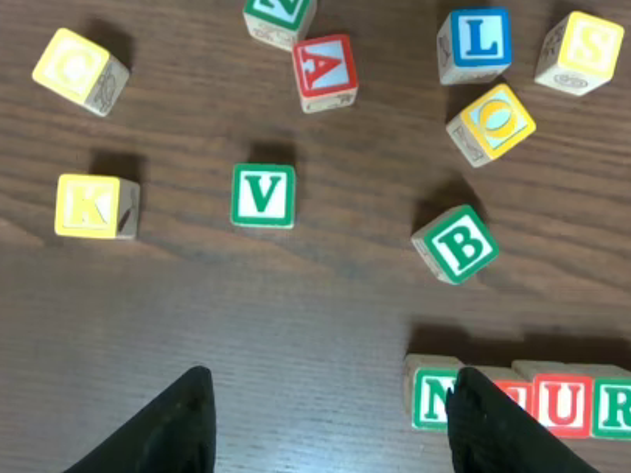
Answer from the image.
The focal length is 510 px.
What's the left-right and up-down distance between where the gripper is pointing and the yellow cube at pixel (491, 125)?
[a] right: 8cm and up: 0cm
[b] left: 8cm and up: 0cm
[a] right: 8cm and up: 0cm

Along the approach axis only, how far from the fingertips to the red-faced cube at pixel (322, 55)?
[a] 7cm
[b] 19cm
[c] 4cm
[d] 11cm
[b] 19cm

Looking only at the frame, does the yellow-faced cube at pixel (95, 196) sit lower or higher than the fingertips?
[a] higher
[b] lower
[a] higher

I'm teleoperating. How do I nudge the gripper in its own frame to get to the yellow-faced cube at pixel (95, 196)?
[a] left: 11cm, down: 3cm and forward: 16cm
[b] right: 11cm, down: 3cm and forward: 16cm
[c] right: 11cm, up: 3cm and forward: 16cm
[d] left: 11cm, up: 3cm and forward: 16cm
[a] left: 11cm, down: 3cm and forward: 16cm

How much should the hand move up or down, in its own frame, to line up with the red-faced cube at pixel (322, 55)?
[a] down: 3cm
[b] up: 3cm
[b] up: 3cm

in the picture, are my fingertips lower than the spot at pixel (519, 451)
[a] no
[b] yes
[a] no

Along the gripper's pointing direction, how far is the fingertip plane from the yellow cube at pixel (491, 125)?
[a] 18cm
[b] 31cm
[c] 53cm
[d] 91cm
[a] 18cm

